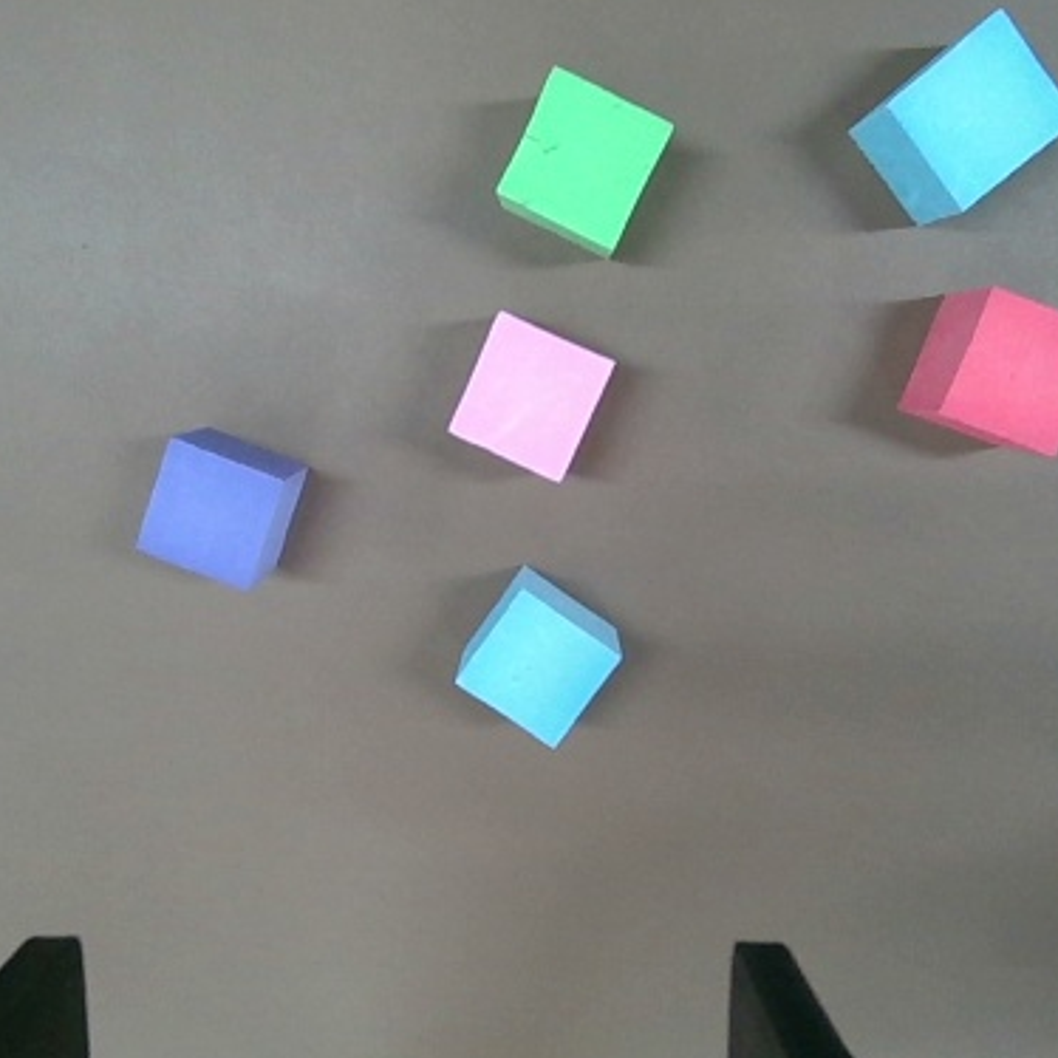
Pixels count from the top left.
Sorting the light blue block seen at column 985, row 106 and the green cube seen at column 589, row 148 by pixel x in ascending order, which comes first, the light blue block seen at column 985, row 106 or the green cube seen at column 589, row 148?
the green cube
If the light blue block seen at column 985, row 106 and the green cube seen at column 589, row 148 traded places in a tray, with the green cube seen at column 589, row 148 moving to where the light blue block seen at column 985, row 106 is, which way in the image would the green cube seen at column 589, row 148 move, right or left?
right
